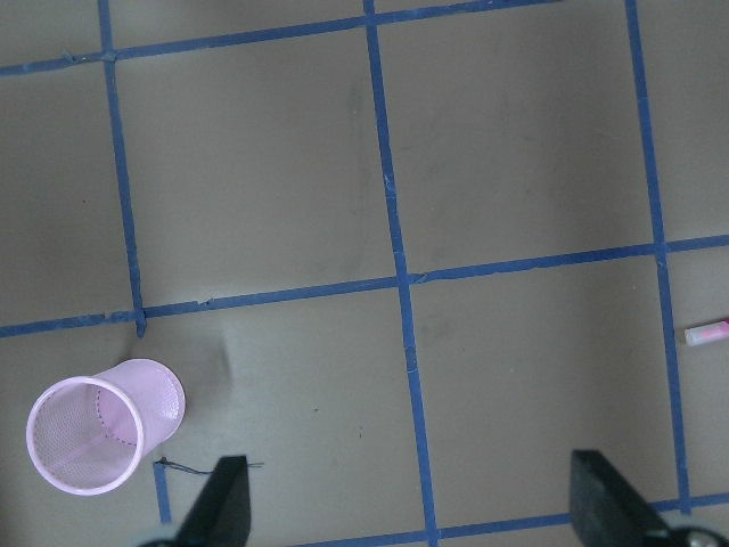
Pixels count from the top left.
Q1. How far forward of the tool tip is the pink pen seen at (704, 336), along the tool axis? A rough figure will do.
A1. It's 0.32 m.

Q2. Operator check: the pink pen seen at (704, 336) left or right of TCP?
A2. Right, that's it.

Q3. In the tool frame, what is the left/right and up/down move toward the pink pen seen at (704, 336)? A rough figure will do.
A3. Shift 0.30 m to the right and 0.04 m down.

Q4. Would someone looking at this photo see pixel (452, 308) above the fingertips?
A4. Yes.

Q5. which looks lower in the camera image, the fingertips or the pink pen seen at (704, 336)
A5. The fingertips are lower in the camera image.

